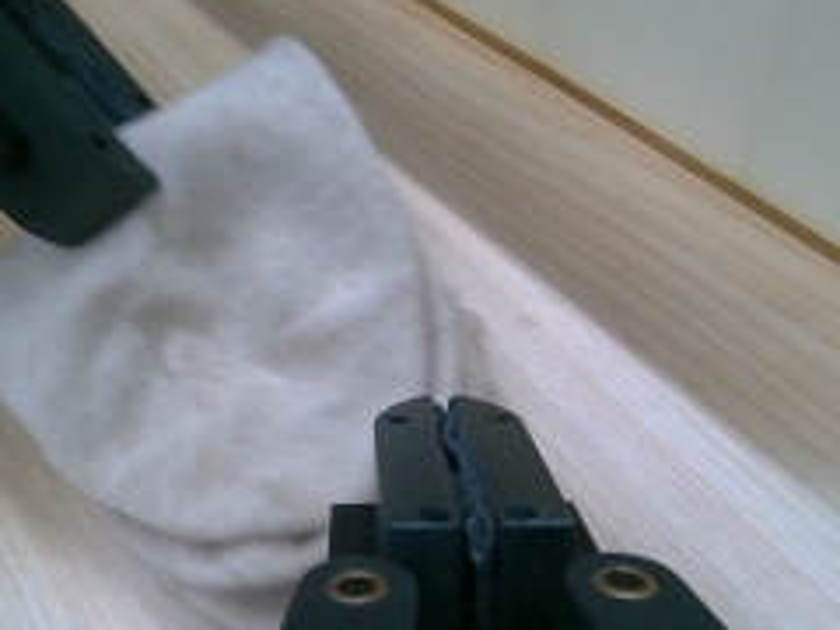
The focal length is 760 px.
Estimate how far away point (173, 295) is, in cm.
13.6
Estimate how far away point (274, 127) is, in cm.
12.6
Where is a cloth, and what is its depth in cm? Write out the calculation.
Pixel: (194, 348)
Opposite edges: (85, 490), (394, 195)
Size in the image = sqrt((394 - 85)**2 + (490 - 195)**2) = 427 px
Actual size ~ 7.2 cm
Depth = focal length * actual size / size in the image = 760 * 7.2 / 427 = 12.8 cm
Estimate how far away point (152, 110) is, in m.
0.13
